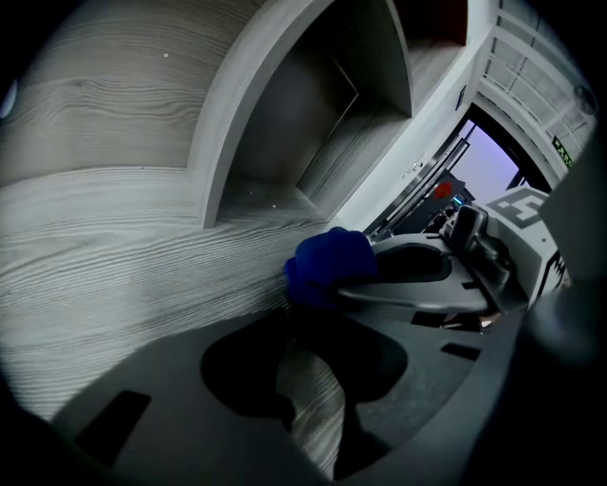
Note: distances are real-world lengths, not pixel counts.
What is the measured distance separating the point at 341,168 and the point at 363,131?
9.0 cm

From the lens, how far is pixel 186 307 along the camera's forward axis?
7.3cm

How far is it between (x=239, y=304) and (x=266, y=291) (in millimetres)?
25

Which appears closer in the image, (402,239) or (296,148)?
(402,239)

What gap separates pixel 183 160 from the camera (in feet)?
0.50

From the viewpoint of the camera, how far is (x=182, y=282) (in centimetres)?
8.1

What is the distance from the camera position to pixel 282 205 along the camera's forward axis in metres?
0.24

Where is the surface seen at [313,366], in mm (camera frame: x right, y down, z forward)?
(7, 94, 87)

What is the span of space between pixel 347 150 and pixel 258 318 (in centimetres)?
32.5

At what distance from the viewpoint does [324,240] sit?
10.7cm

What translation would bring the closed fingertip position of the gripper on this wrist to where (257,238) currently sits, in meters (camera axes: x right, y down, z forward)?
(-0.059, -0.057, 0.044)

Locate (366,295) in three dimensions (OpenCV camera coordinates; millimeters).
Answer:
(38, 33, 80)

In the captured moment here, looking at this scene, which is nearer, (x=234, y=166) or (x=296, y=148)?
(x=234, y=166)

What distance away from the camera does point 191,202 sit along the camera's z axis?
0.430 feet

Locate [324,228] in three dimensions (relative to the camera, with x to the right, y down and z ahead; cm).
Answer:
(4.1, -2.6, 27.3)

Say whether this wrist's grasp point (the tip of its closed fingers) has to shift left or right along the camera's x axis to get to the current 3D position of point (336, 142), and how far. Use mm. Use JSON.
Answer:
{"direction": "right", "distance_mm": 64}

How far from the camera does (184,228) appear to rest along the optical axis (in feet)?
0.36

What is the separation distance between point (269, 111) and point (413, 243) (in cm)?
26.5

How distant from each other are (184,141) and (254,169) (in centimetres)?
13.1

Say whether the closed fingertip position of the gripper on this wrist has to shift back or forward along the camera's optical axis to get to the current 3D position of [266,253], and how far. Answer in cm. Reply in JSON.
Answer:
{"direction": "forward", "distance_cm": 3.5}

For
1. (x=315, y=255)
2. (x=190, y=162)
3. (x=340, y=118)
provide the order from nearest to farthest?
(x=315, y=255) < (x=190, y=162) < (x=340, y=118)

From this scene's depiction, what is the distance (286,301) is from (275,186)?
9.39 inches

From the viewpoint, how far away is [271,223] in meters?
0.19

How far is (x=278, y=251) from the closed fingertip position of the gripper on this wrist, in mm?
74

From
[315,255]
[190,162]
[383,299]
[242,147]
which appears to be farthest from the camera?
[242,147]

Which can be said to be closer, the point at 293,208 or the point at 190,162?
the point at 190,162

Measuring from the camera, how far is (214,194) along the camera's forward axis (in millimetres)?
102
